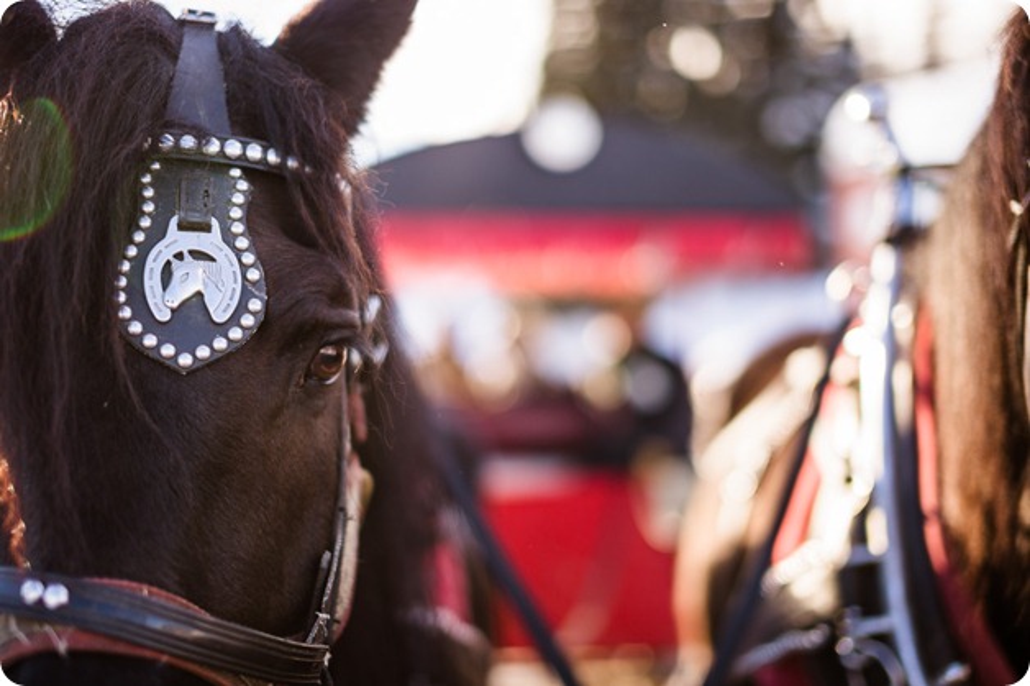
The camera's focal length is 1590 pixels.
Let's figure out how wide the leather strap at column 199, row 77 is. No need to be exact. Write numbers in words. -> Thirty-seven millimetres.
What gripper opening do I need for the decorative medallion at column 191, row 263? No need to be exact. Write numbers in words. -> Ninety-seven millimetres.
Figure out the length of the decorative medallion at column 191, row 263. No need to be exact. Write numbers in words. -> One hundred fifty-nine millimetres.
